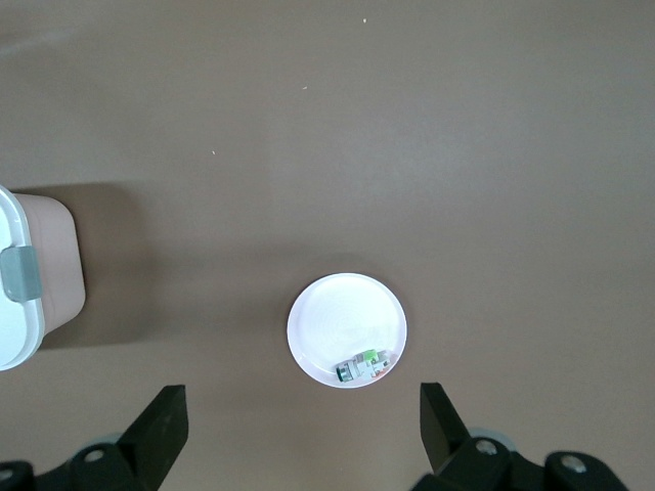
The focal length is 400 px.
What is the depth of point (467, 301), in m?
0.618
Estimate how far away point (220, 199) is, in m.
0.605
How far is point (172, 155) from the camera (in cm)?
59.7
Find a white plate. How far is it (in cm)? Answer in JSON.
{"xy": [346, 314], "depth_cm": 61.6}
